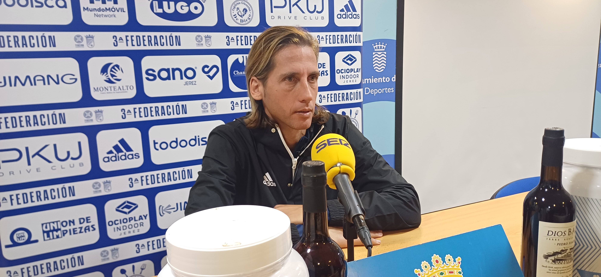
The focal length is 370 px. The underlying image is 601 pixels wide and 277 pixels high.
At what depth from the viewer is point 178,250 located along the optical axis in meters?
0.37

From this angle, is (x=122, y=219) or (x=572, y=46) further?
(x=572, y=46)

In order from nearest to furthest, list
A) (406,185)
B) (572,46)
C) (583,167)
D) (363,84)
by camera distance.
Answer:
(583,167) < (406,185) < (363,84) < (572,46)

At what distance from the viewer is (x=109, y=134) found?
78.5 inches

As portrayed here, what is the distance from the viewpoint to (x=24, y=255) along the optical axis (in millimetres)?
1914

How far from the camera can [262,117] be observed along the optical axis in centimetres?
169

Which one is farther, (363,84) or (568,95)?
(568,95)

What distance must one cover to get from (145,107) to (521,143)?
319cm

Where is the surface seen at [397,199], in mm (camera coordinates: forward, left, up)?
(1358, -355, -222)

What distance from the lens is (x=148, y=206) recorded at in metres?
2.13

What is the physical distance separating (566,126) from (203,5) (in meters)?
3.47

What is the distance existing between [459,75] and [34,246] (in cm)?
305

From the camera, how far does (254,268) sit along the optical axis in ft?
1.21

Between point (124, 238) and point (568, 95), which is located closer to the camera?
point (124, 238)

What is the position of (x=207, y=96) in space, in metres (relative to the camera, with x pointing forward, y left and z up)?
(2.19, 0.55, 0.25)

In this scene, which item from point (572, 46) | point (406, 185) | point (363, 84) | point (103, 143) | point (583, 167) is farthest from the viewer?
point (572, 46)

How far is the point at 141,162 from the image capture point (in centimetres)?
208

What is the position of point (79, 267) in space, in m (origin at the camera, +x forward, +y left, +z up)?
(2.02, 1.21, -0.70)

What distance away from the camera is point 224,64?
2.20m

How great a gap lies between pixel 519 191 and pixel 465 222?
0.74 metres

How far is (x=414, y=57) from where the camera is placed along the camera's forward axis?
2.77 metres

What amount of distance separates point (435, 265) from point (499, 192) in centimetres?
136

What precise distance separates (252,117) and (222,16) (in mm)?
809
